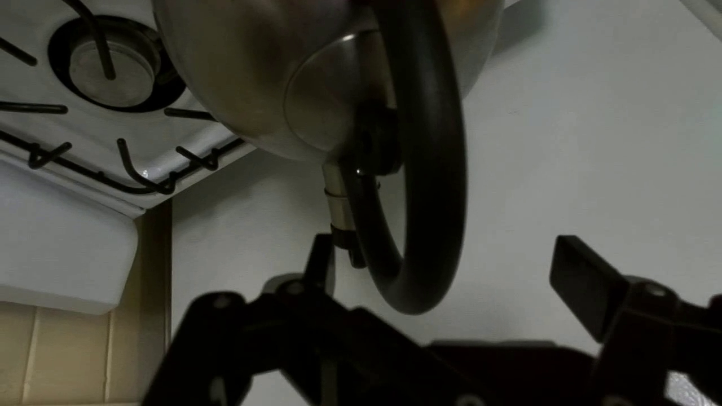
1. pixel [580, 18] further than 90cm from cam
no
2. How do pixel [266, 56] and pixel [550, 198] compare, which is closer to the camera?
pixel [266, 56]
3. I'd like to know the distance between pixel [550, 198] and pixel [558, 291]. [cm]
roughly 24.8cm
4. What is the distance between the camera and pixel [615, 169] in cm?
roughly 36.6cm
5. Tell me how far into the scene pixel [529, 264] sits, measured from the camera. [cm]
roughly 37.1cm
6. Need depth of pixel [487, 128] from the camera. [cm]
roughly 43.1cm
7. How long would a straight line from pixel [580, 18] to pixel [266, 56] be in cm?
roughly 40.6cm
